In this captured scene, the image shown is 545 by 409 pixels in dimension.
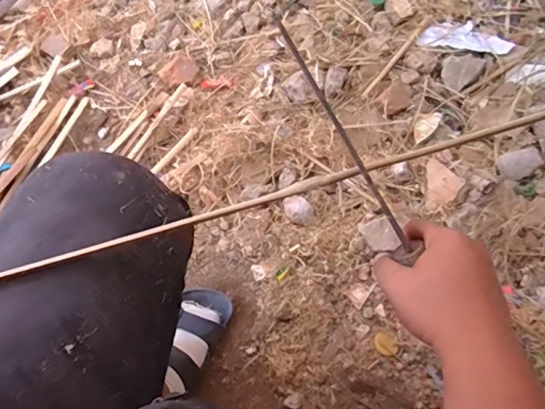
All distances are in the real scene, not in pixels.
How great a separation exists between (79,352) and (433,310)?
272 mm

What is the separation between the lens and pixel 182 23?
1.011 meters

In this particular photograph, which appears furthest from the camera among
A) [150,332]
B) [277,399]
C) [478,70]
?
[478,70]

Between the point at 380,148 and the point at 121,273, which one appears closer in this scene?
the point at 121,273

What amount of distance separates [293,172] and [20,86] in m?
0.600

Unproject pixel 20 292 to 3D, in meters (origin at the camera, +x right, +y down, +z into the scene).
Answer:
(-0.194, 0.068, 0.349)

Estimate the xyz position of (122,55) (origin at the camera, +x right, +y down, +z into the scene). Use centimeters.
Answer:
(-32.5, -32.3, 98.2)

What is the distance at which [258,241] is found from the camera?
78.8 centimetres

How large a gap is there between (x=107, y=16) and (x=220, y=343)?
772mm

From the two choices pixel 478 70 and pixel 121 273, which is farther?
pixel 478 70

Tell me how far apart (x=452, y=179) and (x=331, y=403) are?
430 mm

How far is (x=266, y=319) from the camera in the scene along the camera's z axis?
74.9cm

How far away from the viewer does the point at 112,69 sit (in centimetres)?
98.1

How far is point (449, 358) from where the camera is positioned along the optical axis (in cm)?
31.0

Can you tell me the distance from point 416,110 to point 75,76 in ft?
2.319

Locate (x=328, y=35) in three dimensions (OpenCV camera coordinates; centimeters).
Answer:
(12.1, -36.2, 96.9)

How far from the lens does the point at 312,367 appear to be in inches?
28.73

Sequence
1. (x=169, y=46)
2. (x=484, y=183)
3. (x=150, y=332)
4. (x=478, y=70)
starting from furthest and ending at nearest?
(x=169, y=46), (x=478, y=70), (x=484, y=183), (x=150, y=332)

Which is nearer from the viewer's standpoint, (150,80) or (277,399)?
(277,399)

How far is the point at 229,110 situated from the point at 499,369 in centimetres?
71.8

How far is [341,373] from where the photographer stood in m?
0.719

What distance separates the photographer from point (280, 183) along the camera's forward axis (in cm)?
81.8

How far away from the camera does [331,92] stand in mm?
901
